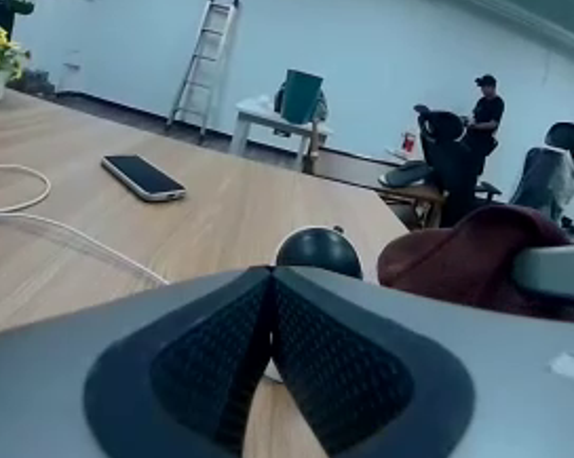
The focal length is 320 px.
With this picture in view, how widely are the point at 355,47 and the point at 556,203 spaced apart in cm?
291.8

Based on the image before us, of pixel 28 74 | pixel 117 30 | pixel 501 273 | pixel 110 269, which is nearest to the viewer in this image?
pixel 501 273

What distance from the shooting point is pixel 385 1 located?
10.727 feet

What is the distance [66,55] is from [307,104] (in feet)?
12.115

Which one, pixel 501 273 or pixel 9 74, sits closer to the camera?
pixel 501 273

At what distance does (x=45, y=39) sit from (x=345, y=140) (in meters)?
3.984

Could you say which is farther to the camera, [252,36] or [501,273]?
[252,36]

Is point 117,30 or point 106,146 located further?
point 117,30

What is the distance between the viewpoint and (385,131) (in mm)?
3947

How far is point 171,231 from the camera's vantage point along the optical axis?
1.288 feet

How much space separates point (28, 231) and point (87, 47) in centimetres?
464.2

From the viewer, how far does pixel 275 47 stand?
3.518m

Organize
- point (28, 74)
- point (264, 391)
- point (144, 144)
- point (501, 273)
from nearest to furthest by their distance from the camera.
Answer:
point (501, 273)
point (264, 391)
point (144, 144)
point (28, 74)

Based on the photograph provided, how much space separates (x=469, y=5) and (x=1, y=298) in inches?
198.76

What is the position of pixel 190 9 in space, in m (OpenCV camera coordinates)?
(-1.250, -2.733, 3.275)

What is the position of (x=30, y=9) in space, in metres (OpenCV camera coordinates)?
(-1.898, -1.430, 1.511)

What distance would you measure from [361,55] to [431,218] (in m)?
2.866

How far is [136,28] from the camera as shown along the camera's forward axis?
10.939ft

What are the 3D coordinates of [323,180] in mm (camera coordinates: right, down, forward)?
(93, -118, 799)

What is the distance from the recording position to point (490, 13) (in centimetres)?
329.6

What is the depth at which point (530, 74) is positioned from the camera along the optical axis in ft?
12.010

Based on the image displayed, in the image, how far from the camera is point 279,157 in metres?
3.778

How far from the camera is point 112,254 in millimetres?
315
